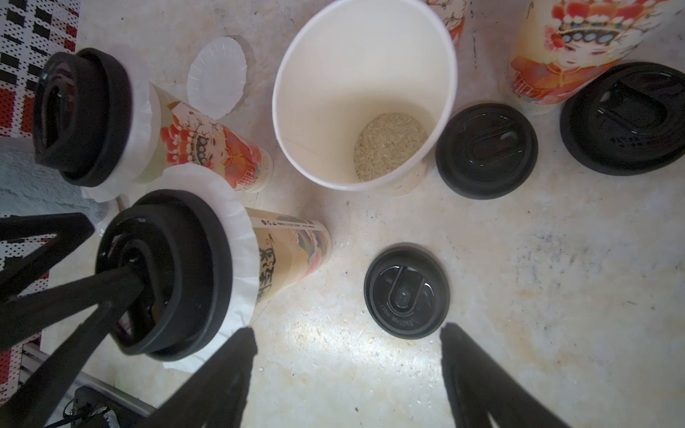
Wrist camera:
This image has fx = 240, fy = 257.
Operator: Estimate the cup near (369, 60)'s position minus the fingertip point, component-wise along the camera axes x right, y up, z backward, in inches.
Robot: 0.6, 5.4, -2.1
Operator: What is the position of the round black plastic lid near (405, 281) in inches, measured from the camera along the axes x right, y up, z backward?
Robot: 2.5, -2.7, -9.8
